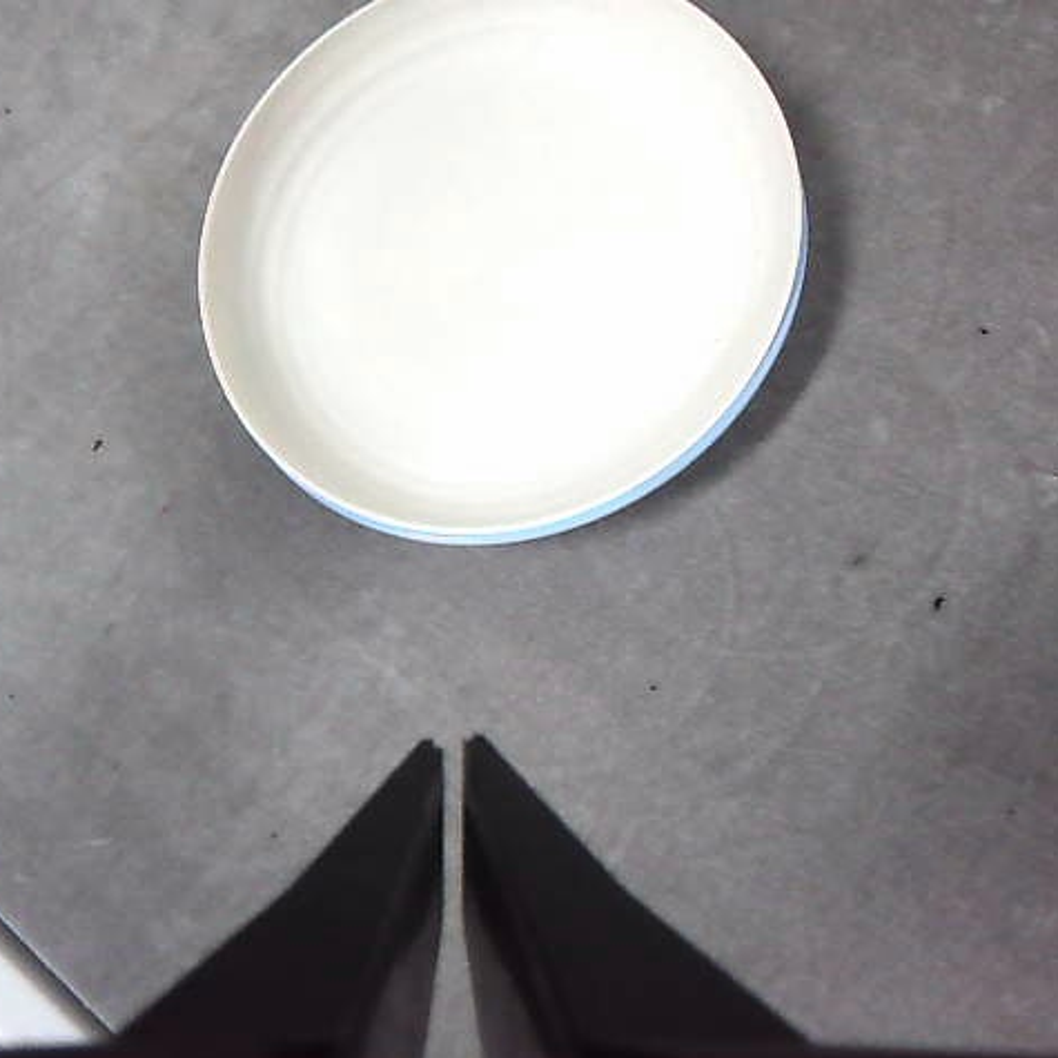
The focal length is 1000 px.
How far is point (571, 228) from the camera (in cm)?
35.3
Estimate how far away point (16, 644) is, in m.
0.38
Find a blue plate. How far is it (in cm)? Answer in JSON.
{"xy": [698, 446], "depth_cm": 29.9}
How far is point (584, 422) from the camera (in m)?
0.33
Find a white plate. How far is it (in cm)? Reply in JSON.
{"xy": [497, 255], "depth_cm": 35.9}
